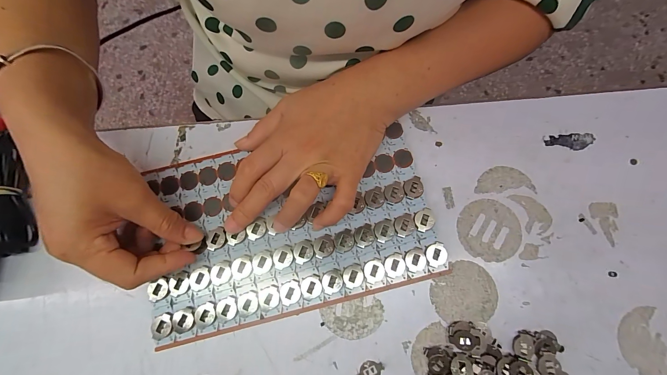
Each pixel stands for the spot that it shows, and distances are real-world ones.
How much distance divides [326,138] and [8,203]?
0.285m

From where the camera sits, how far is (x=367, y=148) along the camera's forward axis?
10.01 inches

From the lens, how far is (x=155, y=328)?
0.239m

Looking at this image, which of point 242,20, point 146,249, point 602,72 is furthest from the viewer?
point 602,72

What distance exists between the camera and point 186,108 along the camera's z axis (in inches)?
46.08

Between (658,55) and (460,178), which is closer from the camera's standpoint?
(460,178)

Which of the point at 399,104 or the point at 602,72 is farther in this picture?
the point at 602,72

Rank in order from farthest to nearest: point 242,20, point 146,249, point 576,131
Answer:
point 576,131 → point 146,249 → point 242,20

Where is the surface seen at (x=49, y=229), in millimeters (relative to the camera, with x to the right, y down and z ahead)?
(-184, 27, 188)

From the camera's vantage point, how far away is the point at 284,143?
0.241m

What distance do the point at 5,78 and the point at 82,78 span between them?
1.79 inches

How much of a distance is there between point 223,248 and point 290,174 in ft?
0.302

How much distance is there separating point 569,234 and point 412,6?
9.03 inches

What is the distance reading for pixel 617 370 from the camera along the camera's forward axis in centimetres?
22.4

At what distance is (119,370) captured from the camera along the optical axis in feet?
0.788

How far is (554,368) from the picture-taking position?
8.76 inches

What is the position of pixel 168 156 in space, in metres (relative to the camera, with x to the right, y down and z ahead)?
(-0.160, -0.030, 0.282)

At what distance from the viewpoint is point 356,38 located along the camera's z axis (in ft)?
0.747

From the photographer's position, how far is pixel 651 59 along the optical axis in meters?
1.147

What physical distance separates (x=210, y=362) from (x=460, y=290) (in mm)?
215

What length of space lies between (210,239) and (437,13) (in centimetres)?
26.1

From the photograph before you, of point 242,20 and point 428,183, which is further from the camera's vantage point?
point 428,183

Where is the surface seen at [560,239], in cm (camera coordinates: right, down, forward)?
(19.5, 4.5, 25.0)
